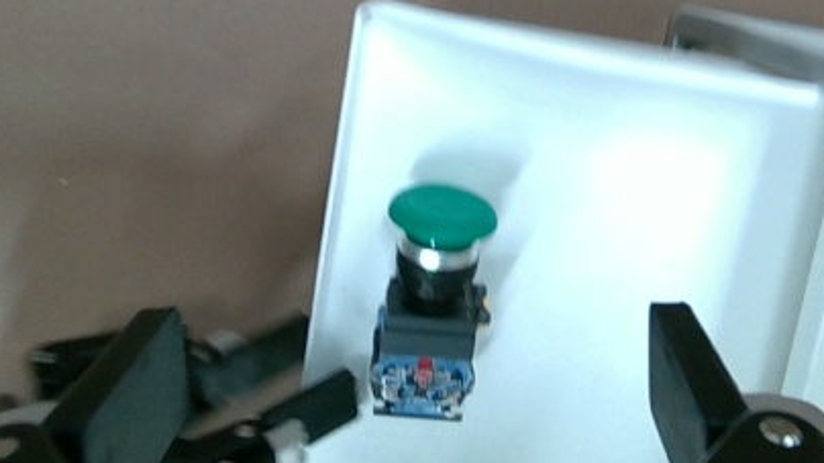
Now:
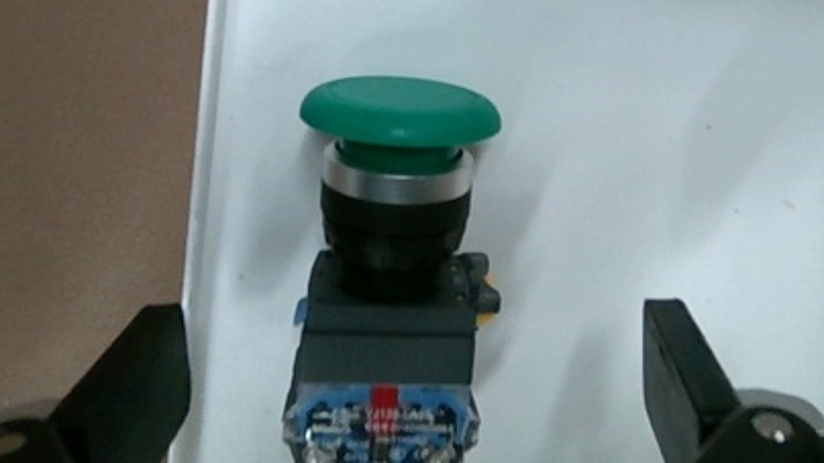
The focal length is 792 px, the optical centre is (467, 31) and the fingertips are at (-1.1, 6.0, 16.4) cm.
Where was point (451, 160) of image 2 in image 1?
[468, 244]
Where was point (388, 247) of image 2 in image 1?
[431, 289]
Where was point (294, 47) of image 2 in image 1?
[383, 163]
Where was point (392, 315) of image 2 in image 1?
[431, 322]
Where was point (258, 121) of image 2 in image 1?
[360, 202]
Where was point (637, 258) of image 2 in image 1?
[574, 288]
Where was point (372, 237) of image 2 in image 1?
[423, 284]
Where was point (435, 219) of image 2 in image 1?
[458, 276]
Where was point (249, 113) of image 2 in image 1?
[350, 199]
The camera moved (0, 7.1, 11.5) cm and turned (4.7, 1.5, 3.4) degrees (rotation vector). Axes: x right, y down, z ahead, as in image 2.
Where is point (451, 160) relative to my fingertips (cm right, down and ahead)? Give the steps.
In image 1: (468, 244)
Lens distortion: small
With the camera's turn undone = (468, 244) rotated by (-4.7, -1.5, -3.4) degrees = (462, 316)
Parallax in y = 316 - 160 = 156 px
Pixels from centre = 316 - 31 = 285 px
Depth = (focal length × move down - pixels from centre × move ahead) / parallax = (792 × 7.1 - 285 × 11.5) / 156 = (5623.2 - 3277.5) / 156 = 2345.7 / 156 = 15.0 cm
Right of the camera = (x - centre x) × depth / focal length = (451 - 467) × 15.0 / 792 = -0.3 cm
Down from the camera = (y - centre y) × depth / focal length = (160 - 31) × 15.0 / 792 = 2.4 cm
Offset = (right, down, depth) - fingertips = (-0.3, 2.4, 15.0) - (-1.1, 6.0, 16.4) = (0.8, -3.6, -1.4) cm
If I closed now, would that point be between the fingertips? no
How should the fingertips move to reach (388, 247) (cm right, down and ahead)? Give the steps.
In image 1: (431, 289)
Lens distortion: small
With the camera's turn undone = (431, 289) rotated by (-4.7, -1.5, -3.4) degrees = (427, 366)
Parallax in y = 366 - 247 = 119 px
Pixels from centre = 366 - 31 = 335 px
Depth = (focal length × move down - pixels from centre × move ahead) / parallax = (792 × 7.1 - 335 × 11.5) / 119 = (5623.2 - 3852.5) / 119 = 1770.7 / 119 = 14.9 cm
Right of the camera = (x - centre x) × depth / focal length = (388 - 467) × 14.9 / 792 = -1.5 cm
Down from the camera = (y - centre y) × depth / focal length = (247 - 31) × 14.9 / 792 = 4.1 cm
Offset = (right, down, depth) - fingertips = (-1.5, 4.1, 14.9) - (-1.1, 6.0, 16.4) = (-0.4, -1.9, -1.5) cm
If I closed now, would that point be between the fingertips? no
